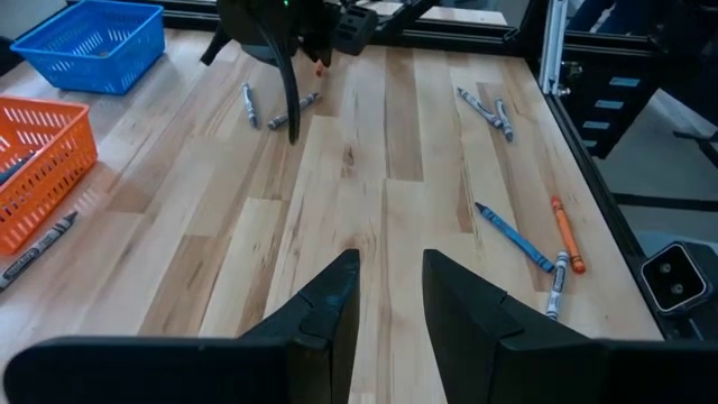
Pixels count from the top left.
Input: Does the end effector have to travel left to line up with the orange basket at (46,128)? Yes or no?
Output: yes
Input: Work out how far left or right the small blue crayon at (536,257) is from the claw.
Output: 146 mm to the right
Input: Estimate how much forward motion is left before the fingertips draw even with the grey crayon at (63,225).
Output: about 194 mm
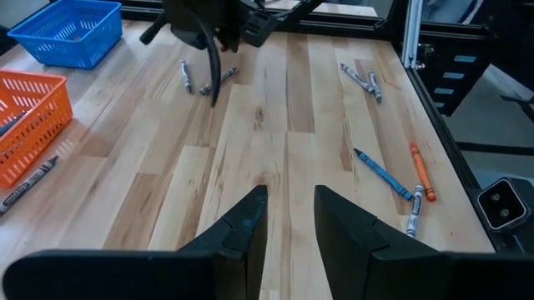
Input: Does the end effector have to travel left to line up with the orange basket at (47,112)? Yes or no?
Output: yes
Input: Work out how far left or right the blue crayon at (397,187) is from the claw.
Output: 144 mm to the right
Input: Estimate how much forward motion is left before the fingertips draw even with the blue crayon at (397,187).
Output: about 195 mm
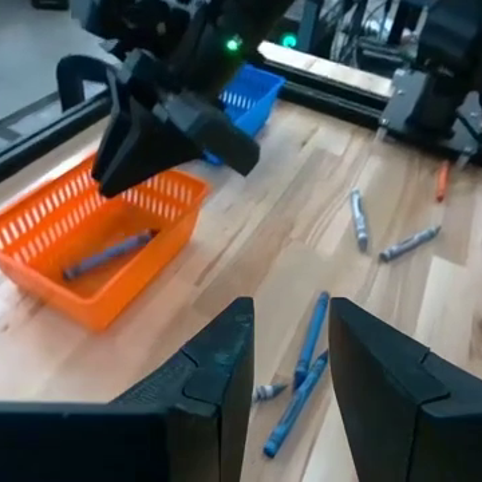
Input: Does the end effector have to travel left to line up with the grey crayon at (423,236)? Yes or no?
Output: no
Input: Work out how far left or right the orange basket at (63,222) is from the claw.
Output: 175 mm to the left
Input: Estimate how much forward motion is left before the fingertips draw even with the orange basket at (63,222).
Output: about 257 mm
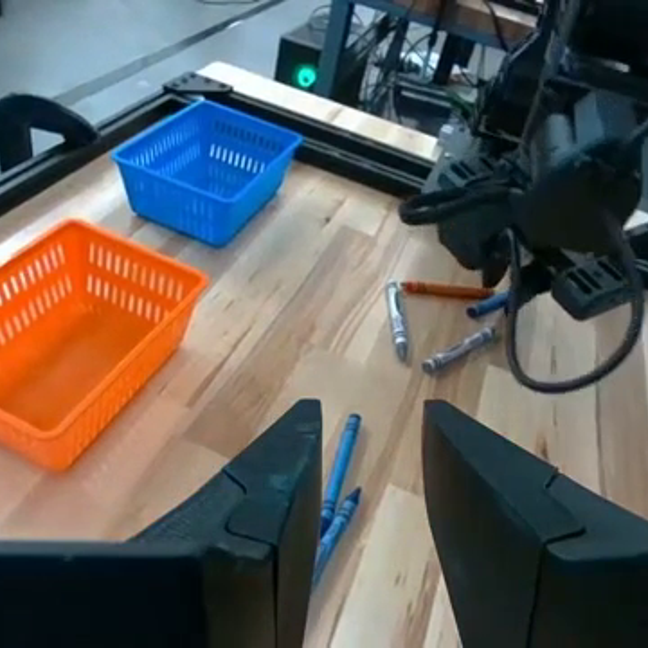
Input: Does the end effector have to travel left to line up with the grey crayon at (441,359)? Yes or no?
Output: no
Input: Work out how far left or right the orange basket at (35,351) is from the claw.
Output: 201 mm to the left
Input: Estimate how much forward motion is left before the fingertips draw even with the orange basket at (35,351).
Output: about 256 mm
